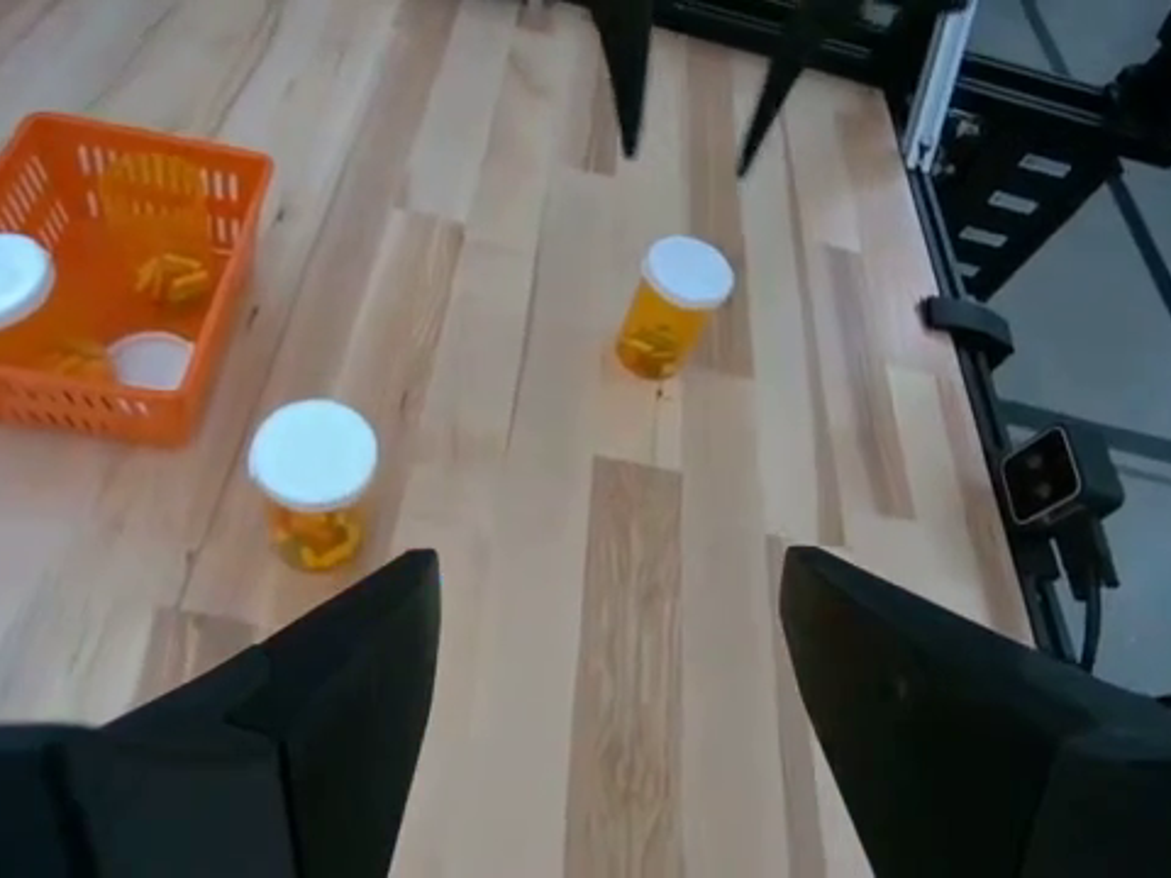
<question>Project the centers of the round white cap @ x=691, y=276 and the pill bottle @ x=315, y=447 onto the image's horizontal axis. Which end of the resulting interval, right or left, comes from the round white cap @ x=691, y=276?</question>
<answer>right</answer>
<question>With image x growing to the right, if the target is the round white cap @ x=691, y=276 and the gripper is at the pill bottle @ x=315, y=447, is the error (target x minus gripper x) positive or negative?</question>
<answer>positive</answer>
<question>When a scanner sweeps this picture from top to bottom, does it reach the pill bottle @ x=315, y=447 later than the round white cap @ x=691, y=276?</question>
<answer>yes</answer>
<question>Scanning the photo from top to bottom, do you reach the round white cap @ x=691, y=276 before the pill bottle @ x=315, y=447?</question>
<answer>yes</answer>
